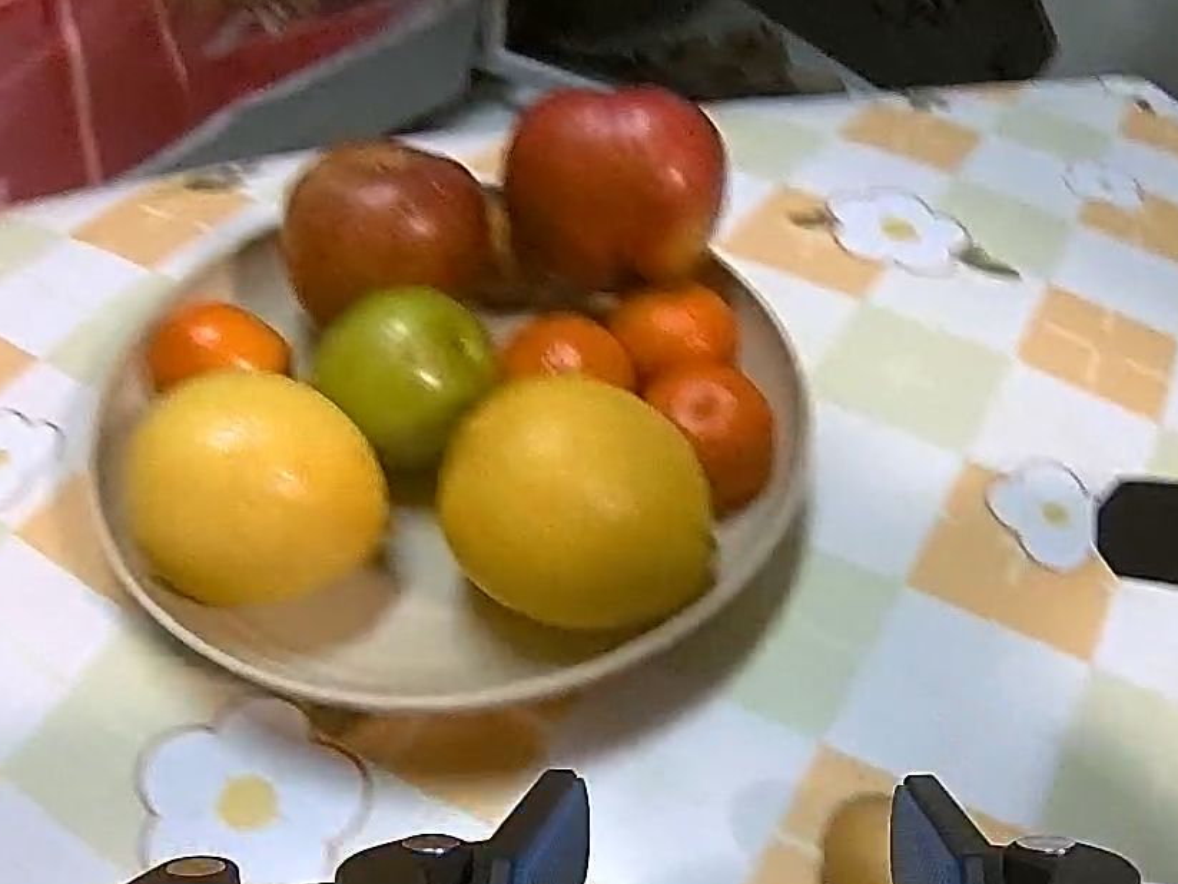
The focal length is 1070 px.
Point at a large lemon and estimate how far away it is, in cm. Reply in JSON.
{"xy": [577, 516], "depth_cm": 22.5}
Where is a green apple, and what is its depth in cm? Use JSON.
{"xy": [401, 361], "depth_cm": 25.0}
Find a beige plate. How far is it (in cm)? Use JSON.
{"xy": [394, 639], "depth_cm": 24.8}
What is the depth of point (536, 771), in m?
0.237
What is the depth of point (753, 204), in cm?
39.2
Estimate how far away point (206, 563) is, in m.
0.217
